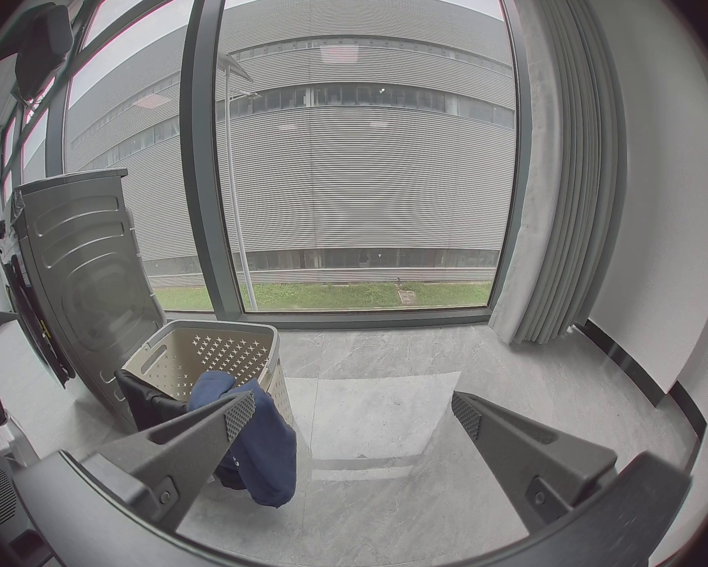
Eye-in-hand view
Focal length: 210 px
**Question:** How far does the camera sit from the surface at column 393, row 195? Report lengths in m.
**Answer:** The z-distance from the camera to the surface at column 393, row 195 is 0.898 metres.

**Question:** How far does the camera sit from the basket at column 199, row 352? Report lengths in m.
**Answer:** The z-distance from the camera to the basket at column 199, row 352 is 0.551 metres.

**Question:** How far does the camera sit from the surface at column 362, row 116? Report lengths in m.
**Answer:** The z-distance from the camera to the surface at column 362, row 116 is 0.749 metres.

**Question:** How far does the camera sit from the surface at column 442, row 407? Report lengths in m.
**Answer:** The z-distance from the camera to the surface at column 442, row 407 is 0.647 metres.

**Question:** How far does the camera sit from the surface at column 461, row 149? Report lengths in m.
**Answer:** The z-distance from the camera to the surface at column 461, row 149 is 0.813 metres.

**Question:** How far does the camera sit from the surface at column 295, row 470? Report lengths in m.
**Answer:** The z-distance from the camera to the surface at column 295, row 470 is 0.346 metres.

